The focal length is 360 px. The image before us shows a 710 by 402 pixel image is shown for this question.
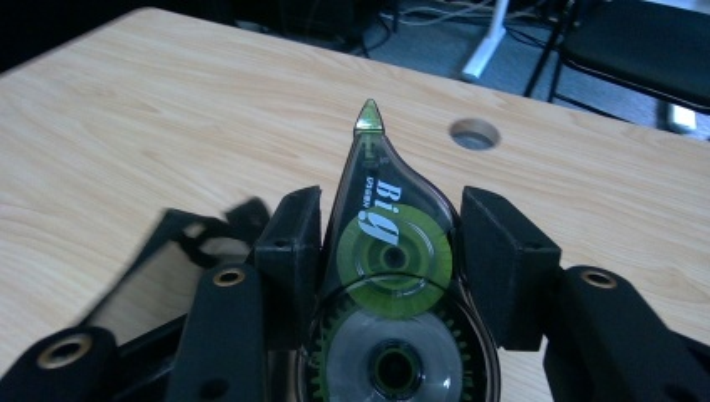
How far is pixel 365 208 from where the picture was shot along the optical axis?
0.094m

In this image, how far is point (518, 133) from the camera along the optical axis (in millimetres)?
360

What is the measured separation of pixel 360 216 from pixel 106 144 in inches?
14.60

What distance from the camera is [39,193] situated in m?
0.319

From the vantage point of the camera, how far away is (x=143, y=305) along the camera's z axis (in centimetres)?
18.9

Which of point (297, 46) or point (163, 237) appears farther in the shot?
point (297, 46)

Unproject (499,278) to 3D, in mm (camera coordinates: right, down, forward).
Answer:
(32, 17, 79)

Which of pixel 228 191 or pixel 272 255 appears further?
pixel 228 191

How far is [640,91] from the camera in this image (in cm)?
76.2

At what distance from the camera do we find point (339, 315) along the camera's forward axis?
0.283ft

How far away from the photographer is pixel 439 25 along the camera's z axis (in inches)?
69.75

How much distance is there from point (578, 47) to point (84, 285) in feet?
3.191

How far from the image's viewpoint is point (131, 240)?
0.285 meters

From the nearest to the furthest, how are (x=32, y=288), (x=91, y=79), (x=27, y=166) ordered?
(x=32, y=288)
(x=27, y=166)
(x=91, y=79)

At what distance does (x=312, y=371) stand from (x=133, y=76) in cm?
48.3

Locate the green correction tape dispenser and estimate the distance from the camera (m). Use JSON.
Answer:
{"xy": [389, 277], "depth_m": 0.087}

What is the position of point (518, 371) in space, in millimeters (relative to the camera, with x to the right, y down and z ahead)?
(100, 102, 218)

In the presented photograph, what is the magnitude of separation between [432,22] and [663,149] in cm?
168.7
